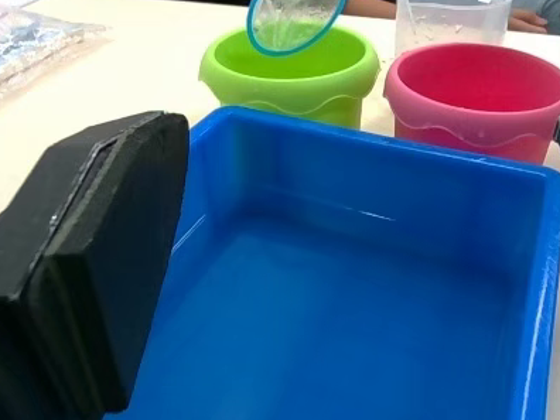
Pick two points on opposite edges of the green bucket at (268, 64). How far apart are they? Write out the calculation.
Physical size ≈ 10.6 cm
Endpoints: (207, 53), (374, 83)
Size in the image = √((374 − 207)² + (83 − 53)²) = 170 px
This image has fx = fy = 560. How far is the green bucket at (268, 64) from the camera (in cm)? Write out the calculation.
Distance = focal length × physical size ÷ size in the image = 560 × 10.6 ÷ 170 = 34.9 cm
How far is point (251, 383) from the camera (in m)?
0.242
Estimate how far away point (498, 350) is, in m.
0.256
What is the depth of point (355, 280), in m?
0.297
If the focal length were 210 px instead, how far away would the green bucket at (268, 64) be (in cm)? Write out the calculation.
Distance = focal length × physical size ÷ size in the image = 210 × 10.6 ÷ 170 = 13.1 cm
